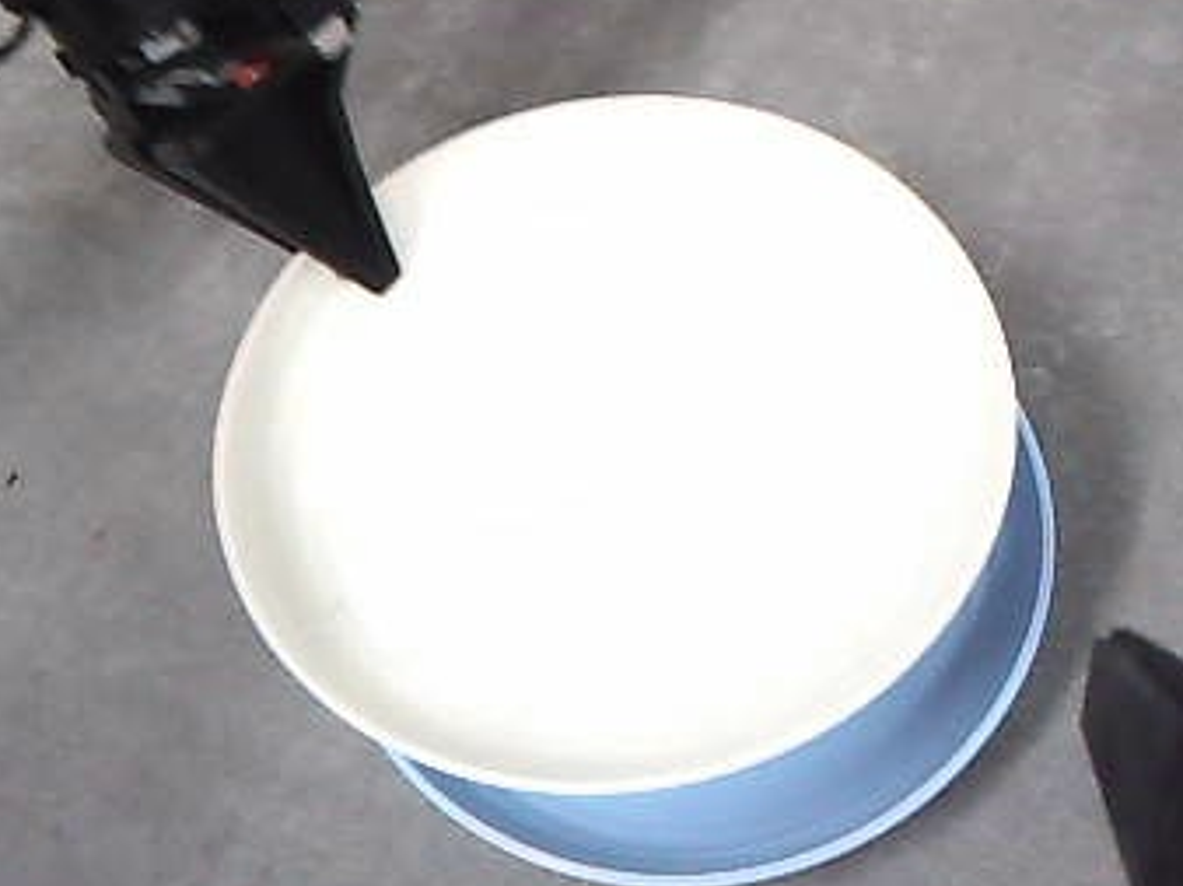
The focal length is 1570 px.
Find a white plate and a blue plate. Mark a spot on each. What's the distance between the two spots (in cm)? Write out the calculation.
White plate: at (603, 506), depth ≈ 39.9 cm
Blue plate: at (820, 800), depth ≈ 39.5 cm
Offset across the image ≈ 9.1 cm
Depth offset = 39.9 - 39.5 = 0.4 cm
Distance = √(offset across the image² + depth offset²) = √(9.1² + 0.4²) = 9.1 cm
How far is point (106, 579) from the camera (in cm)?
49.0
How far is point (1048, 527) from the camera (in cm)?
41.4
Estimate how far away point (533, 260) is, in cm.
42.7
